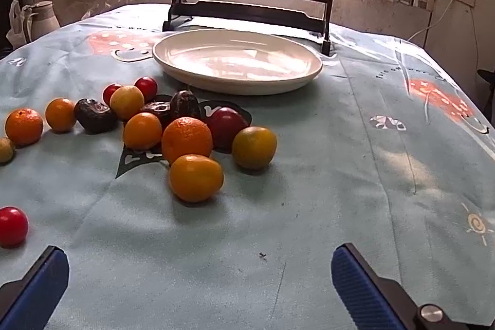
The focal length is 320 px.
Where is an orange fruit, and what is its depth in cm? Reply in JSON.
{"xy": [195, 178], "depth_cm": 23.7}
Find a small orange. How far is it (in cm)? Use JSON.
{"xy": [24, 125], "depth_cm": 29.7}
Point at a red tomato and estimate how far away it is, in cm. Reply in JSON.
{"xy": [10, 224], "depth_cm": 19.5}
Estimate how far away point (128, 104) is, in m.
0.34
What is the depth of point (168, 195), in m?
0.26
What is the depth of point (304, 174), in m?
0.28
